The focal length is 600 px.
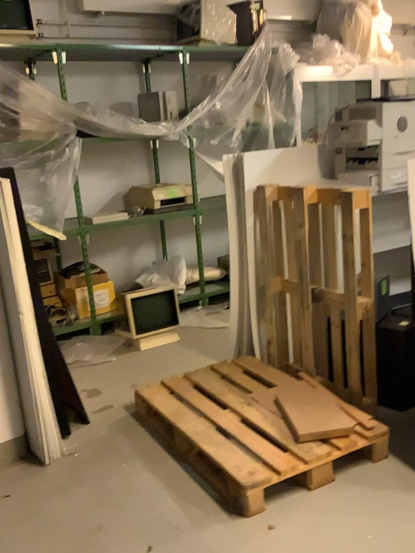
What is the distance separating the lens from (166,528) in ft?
7.82

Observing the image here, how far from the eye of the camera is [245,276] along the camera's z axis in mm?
3715

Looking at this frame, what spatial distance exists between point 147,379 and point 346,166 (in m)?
1.82

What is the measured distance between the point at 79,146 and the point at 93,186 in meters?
0.32

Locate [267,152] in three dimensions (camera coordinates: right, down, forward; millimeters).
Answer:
(371, -766, 3674)

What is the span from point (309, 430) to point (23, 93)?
2931 mm

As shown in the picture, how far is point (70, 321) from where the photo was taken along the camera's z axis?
4.69 meters

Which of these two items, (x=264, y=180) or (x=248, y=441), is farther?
(x=264, y=180)

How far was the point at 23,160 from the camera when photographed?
4270mm

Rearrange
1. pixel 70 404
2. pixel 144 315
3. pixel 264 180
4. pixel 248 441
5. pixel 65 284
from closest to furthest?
pixel 248 441, pixel 70 404, pixel 264 180, pixel 144 315, pixel 65 284

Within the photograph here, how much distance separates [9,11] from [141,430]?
3.11 m

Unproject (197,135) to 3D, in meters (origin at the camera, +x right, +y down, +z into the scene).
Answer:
(-0.08, -1.11, 4.71)

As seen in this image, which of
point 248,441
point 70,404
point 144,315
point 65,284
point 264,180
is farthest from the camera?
point 65,284

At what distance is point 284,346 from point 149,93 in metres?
2.54

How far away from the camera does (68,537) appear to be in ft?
7.86

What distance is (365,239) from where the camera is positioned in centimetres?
297

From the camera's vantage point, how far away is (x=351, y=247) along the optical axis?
3.03 meters

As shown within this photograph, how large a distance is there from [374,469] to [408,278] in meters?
1.55

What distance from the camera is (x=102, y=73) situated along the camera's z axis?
4.68 metres

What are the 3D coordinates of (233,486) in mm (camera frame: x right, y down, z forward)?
(109, 867, 2461)

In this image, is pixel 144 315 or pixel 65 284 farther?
pixel 65 284

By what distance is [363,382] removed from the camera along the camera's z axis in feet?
10.2
